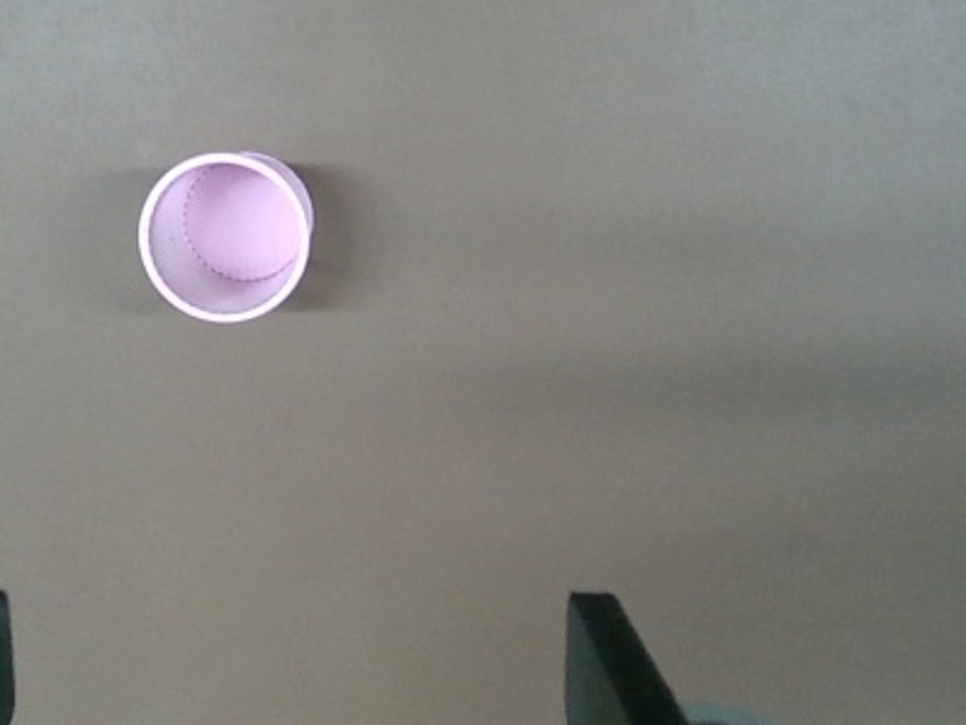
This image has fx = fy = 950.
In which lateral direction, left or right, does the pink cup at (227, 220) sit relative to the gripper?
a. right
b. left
b. left
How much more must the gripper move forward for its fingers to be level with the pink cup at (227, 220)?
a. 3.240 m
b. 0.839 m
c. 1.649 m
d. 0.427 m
d. 0.427 m
